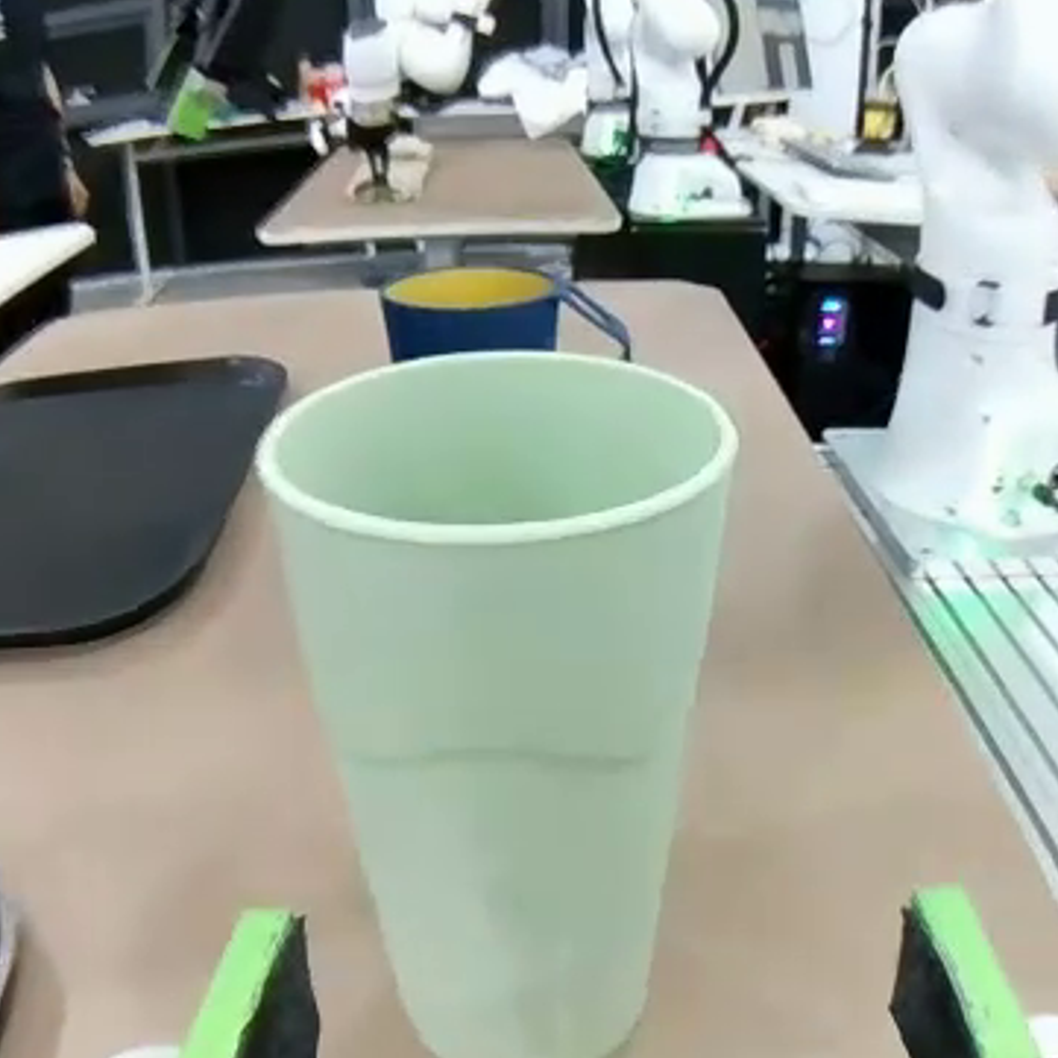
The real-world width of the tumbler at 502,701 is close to 3 inches.
